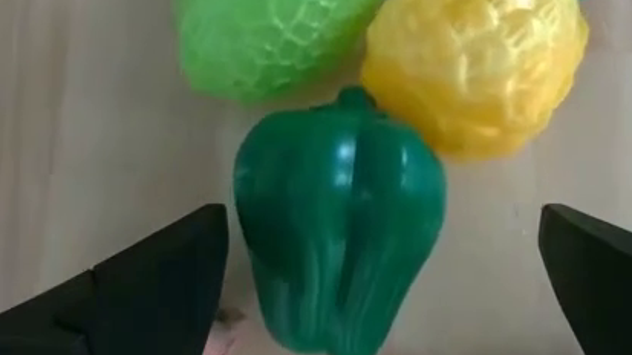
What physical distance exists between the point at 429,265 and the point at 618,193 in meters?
0.060

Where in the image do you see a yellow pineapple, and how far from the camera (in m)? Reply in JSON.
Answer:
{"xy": [485, 49], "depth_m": 0.095}

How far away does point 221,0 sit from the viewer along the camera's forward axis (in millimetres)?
105

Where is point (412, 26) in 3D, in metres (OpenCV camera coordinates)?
(0.020, -0.031, 0.099)

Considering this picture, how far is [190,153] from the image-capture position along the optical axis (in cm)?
13.8

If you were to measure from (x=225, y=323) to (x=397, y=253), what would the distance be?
0.058 m

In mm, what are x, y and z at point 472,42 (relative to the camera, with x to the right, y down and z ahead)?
(31, -27, 95)

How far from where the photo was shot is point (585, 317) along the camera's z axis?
0.306ft

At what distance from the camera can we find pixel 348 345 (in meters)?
0.100

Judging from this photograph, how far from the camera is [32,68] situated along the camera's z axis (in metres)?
0.141

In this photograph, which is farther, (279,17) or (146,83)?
(146,83)

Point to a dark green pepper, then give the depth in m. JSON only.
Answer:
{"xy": [322, 198], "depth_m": 0.092}

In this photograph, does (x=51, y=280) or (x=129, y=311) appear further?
(x=51, y=280)

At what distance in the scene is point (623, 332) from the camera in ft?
0.270

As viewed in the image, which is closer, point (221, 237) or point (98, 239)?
point (221, 237)

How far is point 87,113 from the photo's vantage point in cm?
13.9

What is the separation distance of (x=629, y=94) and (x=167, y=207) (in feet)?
0.454

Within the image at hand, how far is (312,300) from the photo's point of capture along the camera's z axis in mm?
97
